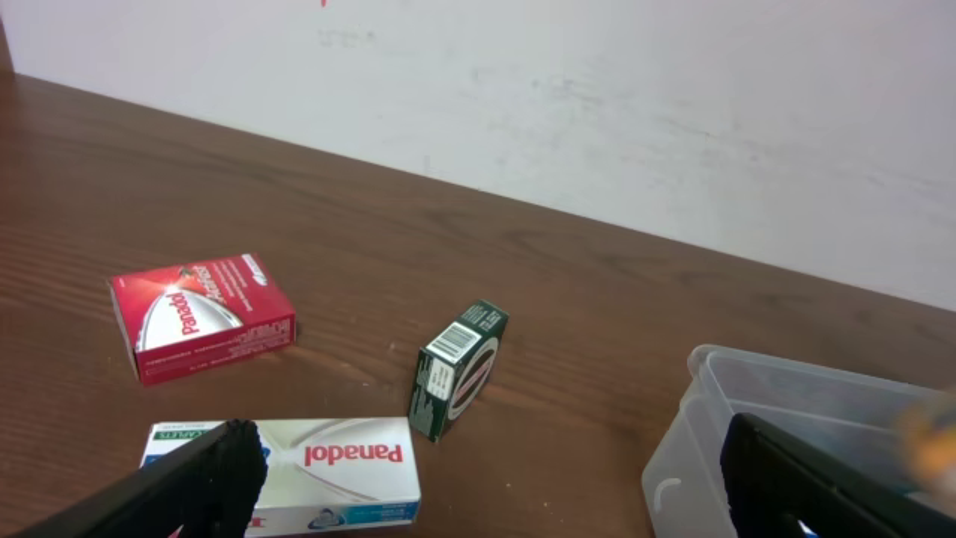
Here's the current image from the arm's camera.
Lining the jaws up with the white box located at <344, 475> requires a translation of 2.5 in left and 4.5 in down.
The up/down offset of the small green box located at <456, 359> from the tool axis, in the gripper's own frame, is 3.3 in down.
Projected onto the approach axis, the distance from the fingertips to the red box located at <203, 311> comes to 7.0 in.
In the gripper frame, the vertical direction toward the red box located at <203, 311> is down.
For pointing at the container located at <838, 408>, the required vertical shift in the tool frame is down.
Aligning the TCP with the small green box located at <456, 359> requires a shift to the left.
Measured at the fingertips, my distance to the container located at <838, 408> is 11.1 in.
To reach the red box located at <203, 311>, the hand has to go left.
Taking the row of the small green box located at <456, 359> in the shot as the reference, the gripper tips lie below it.
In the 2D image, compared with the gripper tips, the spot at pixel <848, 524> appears lower.
